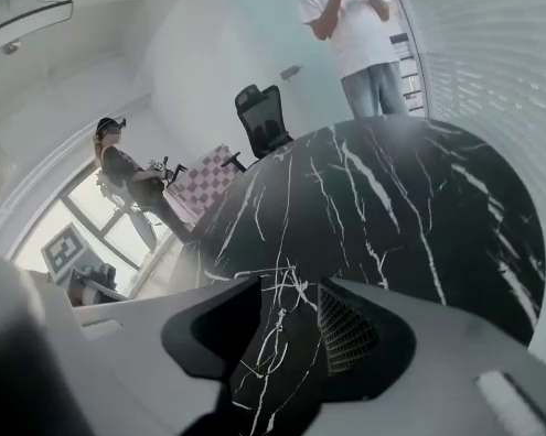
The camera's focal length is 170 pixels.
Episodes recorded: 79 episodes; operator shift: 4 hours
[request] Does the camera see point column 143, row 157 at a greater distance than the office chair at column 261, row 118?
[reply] yes
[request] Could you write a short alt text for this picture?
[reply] Wide-angle view from a gripper over a dark rounded table in a bright room, with one person standing and another seated in the background.
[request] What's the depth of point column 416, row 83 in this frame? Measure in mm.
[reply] 958 millimeters
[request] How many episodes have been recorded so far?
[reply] So far, 79 episodes have been recorded.
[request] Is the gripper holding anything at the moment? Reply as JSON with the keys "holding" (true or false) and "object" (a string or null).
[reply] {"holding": false, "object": null}
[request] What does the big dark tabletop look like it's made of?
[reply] It looks like black marble with white veins, or a surface finished to resemble it.
